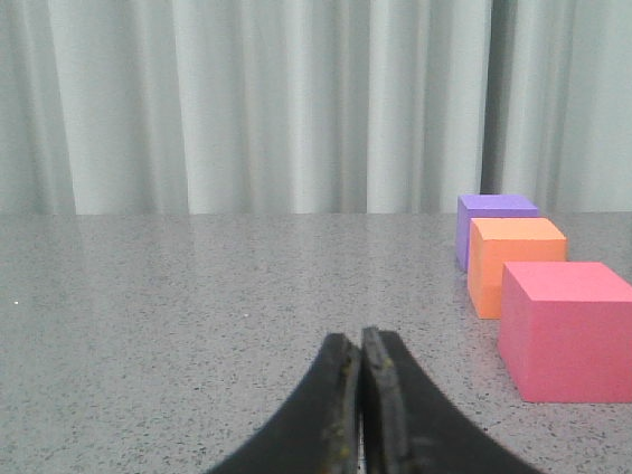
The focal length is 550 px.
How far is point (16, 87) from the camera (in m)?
0.698
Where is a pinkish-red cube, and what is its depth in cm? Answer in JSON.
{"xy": [573, 326], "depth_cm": 28.8}
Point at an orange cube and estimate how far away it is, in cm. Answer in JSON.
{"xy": [498, 239], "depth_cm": 38.7}
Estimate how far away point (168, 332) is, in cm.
38.7
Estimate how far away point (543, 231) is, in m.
0.404
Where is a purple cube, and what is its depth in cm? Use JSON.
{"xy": [473, 206], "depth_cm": 49.4}
